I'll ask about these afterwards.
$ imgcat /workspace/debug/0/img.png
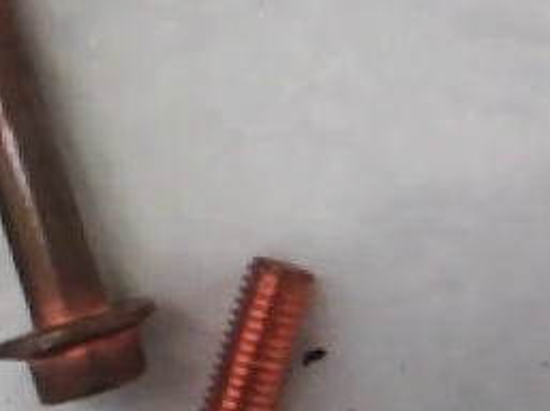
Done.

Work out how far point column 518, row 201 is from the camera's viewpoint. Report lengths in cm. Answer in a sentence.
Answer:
The range from the camera to point column 518, row 201 is 13.3 centimeters.
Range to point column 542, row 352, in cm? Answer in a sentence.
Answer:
The distance between the lens and point column 542, row 352 is 13.5 centimeters.
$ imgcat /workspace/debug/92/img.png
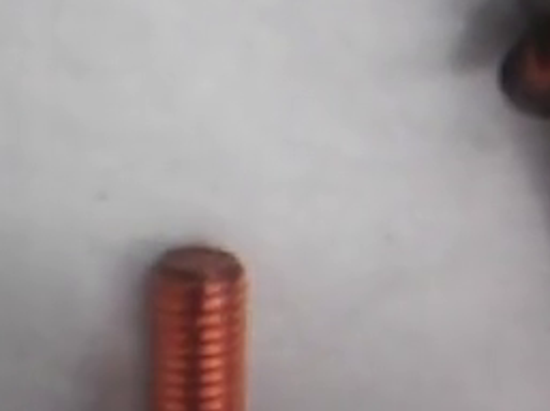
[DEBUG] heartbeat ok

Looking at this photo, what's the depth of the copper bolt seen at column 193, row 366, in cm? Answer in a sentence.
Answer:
In camera coordinates, the copper bolt seen at column 193, row 366 has a depth of 9.9 centimeters.
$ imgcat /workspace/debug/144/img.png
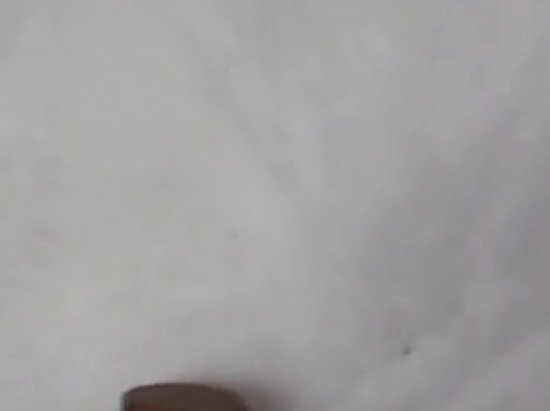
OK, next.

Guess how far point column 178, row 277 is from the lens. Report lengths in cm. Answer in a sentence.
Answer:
Measured from the camera, point column 178, row 277 is 12.6 centimeters away.
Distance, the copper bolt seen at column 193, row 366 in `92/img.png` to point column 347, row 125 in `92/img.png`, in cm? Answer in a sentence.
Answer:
The estimated distance from point column 347, row 125 in `92/img.png` to the copper bolt seen at column 193, row 366 in `92/img.png` is 2.8 centimeters.
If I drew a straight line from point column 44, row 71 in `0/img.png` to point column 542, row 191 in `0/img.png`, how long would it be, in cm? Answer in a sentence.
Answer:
From point column 44, row 71 in `0/img.png` to point column 542, row 191 in `0/img.png` it is 6.4 centimeters.
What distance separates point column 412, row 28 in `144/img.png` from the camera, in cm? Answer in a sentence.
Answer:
Point column 412, row 28 in `144/img.png` has a depth from the camera of 12.4 centimeters.
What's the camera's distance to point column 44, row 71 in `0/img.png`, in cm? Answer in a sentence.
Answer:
Along the camera's viewing axis, point column 44, row 71 in `0/img.png` is 13.4 centimeters out.
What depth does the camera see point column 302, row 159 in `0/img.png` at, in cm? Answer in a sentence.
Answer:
Along the camera's viewing axis, point column 302, row 159 in `0/img.png` is 13.4 centimeters out.
